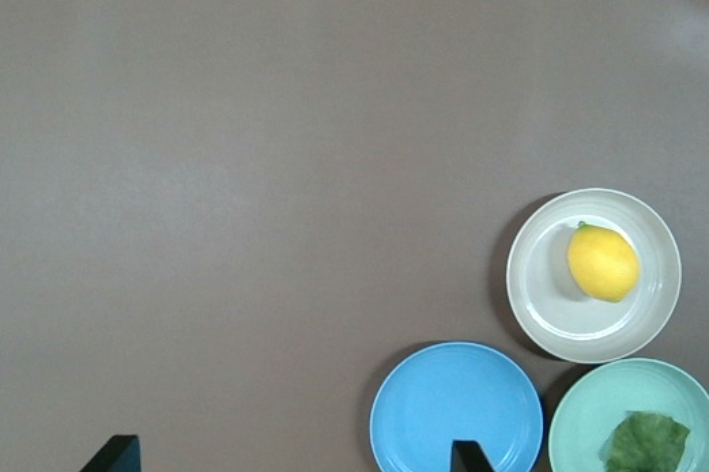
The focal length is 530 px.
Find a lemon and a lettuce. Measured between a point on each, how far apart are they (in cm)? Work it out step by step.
Lemon: pixel (602, 264), depth ≈ 54.9 cm
Lettuce: pixel (637, 463), depth ≈ 59.3 cm
Gap across the image ≈ 23.4 cm
Depth gap = 59.3 - 54.9 = 4.4 cm
Total distance = √(gap across the image² + depth gap²) = √(23.4² + 4.4²) = 23.8 cm
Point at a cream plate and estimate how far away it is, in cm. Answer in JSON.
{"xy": [545, 302], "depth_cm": 60.6}
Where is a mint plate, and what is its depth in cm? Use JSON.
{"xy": [583, 419], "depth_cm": 60.2}
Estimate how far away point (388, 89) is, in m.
0.604
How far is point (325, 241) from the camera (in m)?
0.614
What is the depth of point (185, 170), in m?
0.611
